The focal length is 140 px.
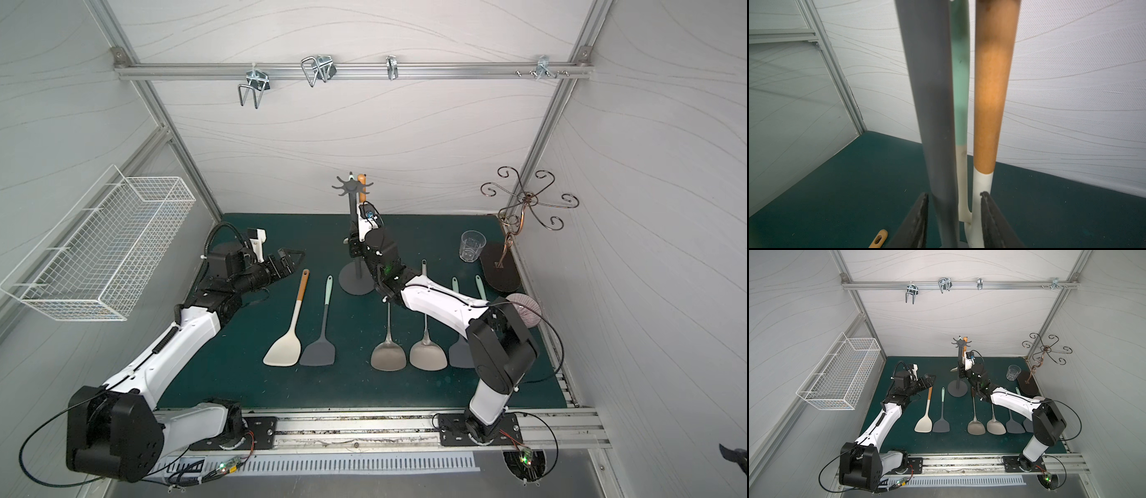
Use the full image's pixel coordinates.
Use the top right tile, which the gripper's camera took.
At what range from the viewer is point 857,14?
422mm

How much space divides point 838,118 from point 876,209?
41.2 cm

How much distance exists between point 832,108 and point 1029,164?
0.773 metres

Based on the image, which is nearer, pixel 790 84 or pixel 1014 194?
pixel 1014 194

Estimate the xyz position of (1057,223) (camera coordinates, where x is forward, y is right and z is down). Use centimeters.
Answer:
(33.9, 25.7, 23.4)

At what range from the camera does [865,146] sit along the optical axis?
597mm

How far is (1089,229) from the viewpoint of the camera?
0.326 metres

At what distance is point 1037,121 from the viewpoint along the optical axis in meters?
0.405

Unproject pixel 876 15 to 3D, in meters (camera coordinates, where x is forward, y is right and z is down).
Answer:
(0.401, -0.219, -0.285)

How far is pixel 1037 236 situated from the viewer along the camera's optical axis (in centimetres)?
31.8

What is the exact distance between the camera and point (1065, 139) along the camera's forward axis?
39.8 cm

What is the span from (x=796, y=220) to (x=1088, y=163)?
2.658 feet

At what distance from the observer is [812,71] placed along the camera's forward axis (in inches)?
19.23

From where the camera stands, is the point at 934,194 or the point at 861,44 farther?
the point at 861,44

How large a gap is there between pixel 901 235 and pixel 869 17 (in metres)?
0.533

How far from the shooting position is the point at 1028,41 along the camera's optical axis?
32.9cm

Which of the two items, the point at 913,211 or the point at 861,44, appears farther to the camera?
the point at 861,44
